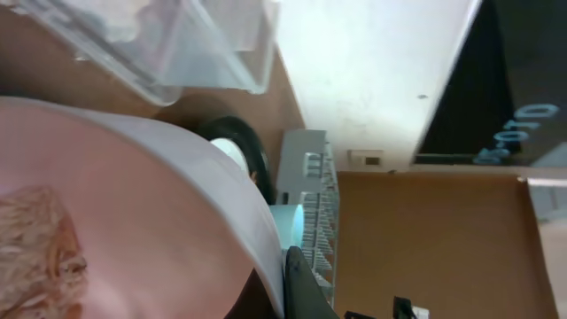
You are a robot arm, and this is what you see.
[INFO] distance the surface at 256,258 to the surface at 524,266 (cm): 122.0
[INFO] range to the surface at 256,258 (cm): 6.9
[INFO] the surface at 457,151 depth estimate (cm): 96.4
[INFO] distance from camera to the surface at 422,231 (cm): 106.6
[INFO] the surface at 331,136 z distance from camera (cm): 98.6
